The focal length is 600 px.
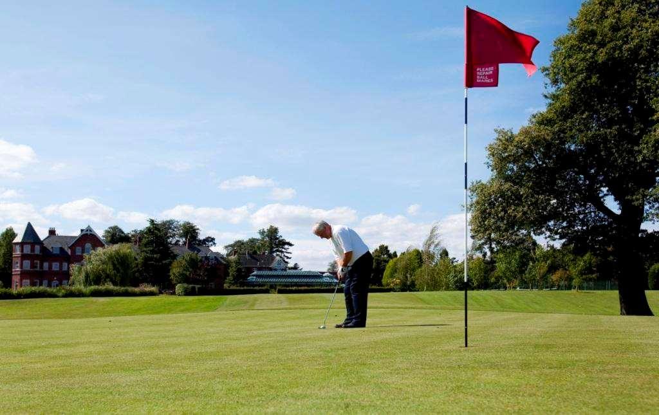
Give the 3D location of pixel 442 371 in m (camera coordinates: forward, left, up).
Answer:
(6.48, -1.22, -1.78)

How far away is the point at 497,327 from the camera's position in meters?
12.9

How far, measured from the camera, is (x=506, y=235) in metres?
31.0

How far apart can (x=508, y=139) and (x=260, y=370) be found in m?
26.0

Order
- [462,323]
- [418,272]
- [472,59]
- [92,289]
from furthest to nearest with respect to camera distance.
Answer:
[418,272] > [92,289] > [462,323] > [472,59]

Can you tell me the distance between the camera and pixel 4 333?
14141mm

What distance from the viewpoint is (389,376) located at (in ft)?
20.4

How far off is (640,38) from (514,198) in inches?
358

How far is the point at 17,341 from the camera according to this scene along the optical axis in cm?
1155

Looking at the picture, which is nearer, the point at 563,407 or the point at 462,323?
the point at 563,407

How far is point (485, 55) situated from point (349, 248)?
14.9 feet

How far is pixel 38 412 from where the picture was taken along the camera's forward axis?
511 centimetres

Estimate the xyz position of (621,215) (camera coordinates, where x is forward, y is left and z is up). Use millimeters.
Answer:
(30094, -14720, -421)

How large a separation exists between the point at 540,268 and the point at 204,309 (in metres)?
49.3

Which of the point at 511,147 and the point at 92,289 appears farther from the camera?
the point at 92,289

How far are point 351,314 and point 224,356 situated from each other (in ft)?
17.3

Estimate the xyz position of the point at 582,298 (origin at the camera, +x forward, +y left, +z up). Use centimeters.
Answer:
(5581, -2358, -847)

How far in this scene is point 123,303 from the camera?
51344 millimetres

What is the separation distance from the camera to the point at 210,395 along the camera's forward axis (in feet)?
18.2

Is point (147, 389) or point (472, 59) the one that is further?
point (472, 59)

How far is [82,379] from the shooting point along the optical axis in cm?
654

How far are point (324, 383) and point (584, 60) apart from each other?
27196 millimetres

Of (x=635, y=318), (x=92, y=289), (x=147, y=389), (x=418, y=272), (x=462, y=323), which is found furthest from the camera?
(x=418, y=272)
